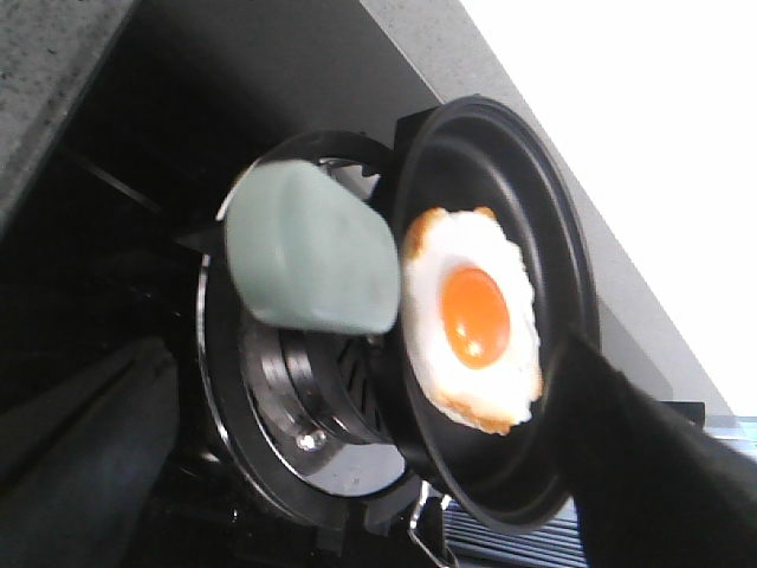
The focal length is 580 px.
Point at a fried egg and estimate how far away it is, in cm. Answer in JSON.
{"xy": [468, 328], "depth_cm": 22.5}
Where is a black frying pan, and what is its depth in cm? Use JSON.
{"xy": [468, 154], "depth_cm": 26.0}
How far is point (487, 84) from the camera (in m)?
0.45
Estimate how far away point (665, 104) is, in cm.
47.0
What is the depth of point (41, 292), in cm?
17.5
